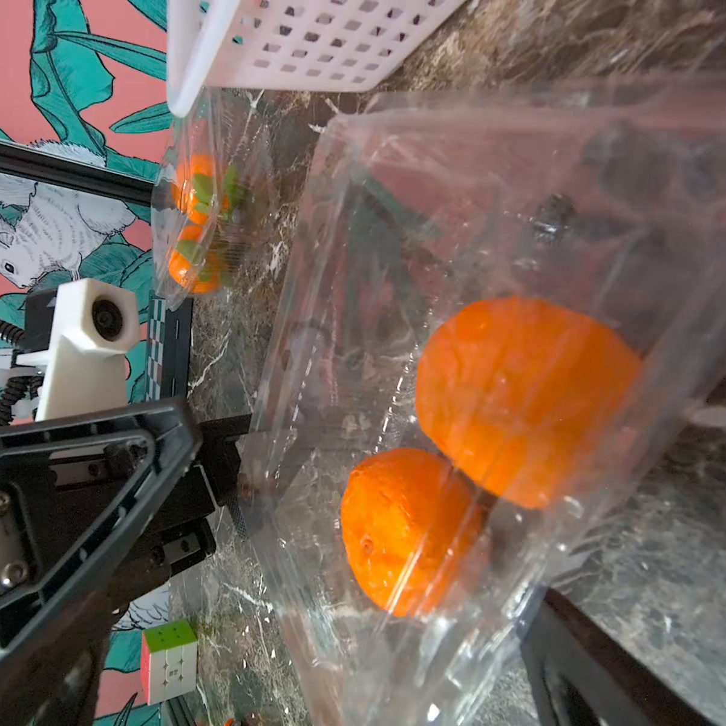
fingers -> the container located at 703,152: lateral, vertical, depth?
Answer: For the tool tip to get to the container located at 703,152, move it 106 millimeters right, 89 millimeters up and 63 millimeters forward.
To aim at the white basket located at 252,43, where should the TCP go, across and up or down?
Answer: Getting the TCP in line with the white basket located at 252,43 takes 27 millimeters left and 126 millimeters up.
Looking down the gripper's axis, how far ahead of the tips is the orange located at 409,515?
Answer: Counting only the direction the gripper points, the orange located at 409,515 is ahead of the jaw tips by 45 millimeters.
Sideways move to line up with the orange located at 409,515, please.
Answer: Measured sideways from the fingers, the position of the orange located at 409,515 is 33 millimeters right.
Teleop check — nudging the hand 200 millimeters forward, would it still be short of the white basket located at 252,43?
Answer: no
